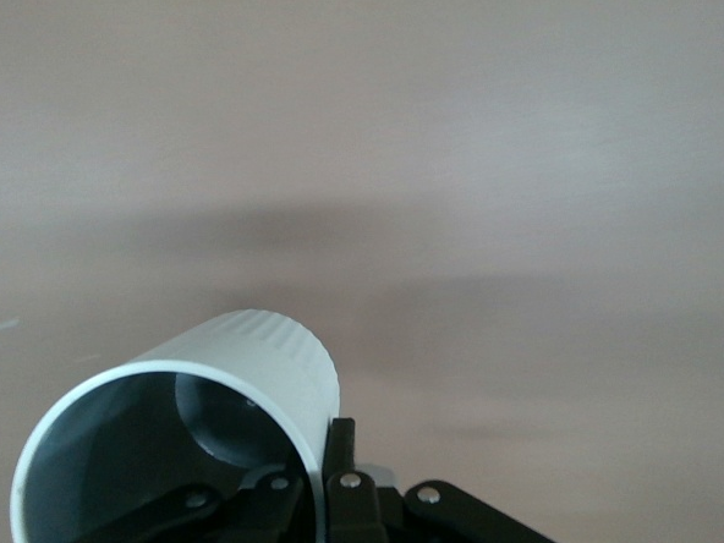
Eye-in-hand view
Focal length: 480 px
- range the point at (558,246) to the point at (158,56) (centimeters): 28.4
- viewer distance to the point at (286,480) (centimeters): 11.8
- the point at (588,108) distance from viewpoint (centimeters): 28.5
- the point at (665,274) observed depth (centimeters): 29.6
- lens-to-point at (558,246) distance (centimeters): 29.9
